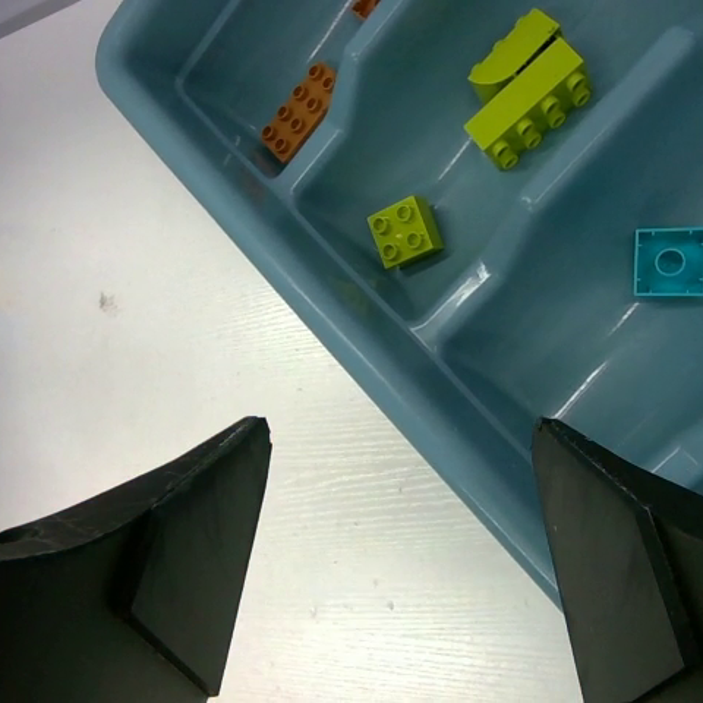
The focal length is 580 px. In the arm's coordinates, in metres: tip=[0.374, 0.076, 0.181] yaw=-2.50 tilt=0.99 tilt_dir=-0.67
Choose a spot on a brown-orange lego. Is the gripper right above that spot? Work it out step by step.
Brown-orange lego: at (293, 123)
Spot straight below the gripper: (503, 416)
Gap right in the image ≈ -0.135 m
Gap up in the image ≈ 0.182 m
Image right, in the arm's axes = (cos(yaw), sin(yaw)) = (cos(-2.50), sin(-2.50)) = (-0.801, -0.598)
Image up, in the arm's axes = (-sin(yaw), cos(yaw)) = (0.598, -0.801)
Move = gap right × image right + gap up × image up = -0.135 × (-0.801, -0.598) + 0.182 × (0.598, -0.801) = (0.217, -0.065) m
New position = tip + move = (0.374, 0.076) + (0.217, -0.065) = (0.591, 0.011) m
Distance to move = √(0.217² + (-0.065)²) = 0.227 m
Lined up (within 0.02 m)? 0.227 ≥ 0.02, so no
